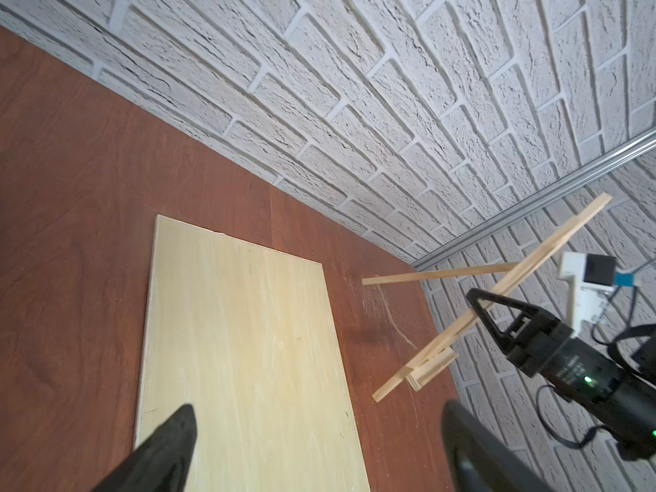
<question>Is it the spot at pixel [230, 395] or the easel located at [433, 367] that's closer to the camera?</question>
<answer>The spot at pixel [230, 395] is closer.</answer>
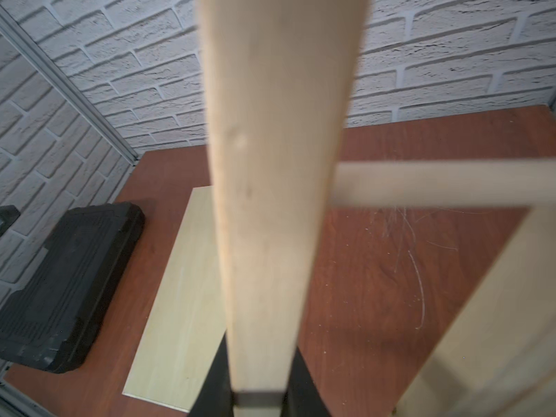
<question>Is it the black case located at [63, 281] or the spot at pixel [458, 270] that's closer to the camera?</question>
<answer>The spot at pixel [458, 270] is closer.</answer>
